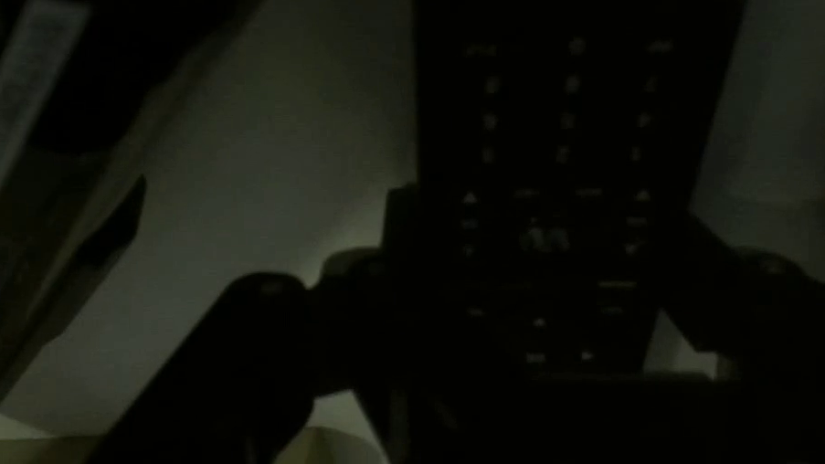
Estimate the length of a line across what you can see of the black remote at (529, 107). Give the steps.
Real size ≈ 5.5 cm
Endpoints: (419, 104), (713, 113)
Apparent size = √((713 - 419)² + (113 - 104)²) = 294 px
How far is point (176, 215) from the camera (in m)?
0.164
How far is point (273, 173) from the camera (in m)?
0.154
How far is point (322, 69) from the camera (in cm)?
13.7
